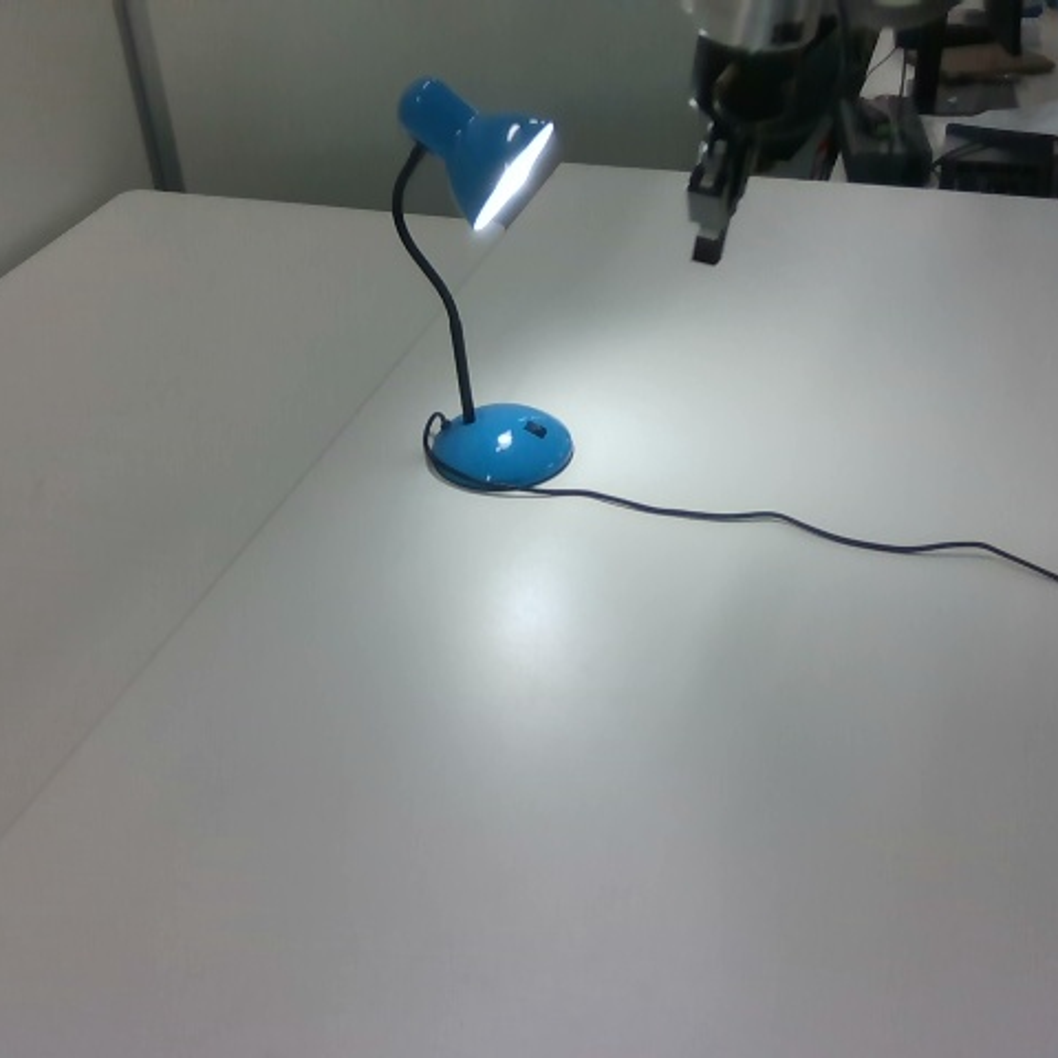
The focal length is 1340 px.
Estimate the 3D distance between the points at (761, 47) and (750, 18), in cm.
2.1
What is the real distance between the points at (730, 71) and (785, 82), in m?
0.04
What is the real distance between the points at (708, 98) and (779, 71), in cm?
5.2
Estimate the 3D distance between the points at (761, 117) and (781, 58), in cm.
4.2
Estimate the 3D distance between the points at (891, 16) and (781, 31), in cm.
11.8
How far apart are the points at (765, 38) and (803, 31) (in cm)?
2.8
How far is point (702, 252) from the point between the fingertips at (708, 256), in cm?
1.8
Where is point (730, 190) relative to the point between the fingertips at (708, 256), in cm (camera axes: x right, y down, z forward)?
0.7, -3.8, -5.9
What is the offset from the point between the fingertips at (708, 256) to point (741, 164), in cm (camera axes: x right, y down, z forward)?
1.2, -5.3, -7.7
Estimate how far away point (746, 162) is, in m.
1.00
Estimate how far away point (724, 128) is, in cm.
96.9
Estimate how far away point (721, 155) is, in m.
0.98
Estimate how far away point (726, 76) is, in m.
0.95
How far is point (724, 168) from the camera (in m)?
0.99
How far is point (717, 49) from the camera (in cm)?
95.4
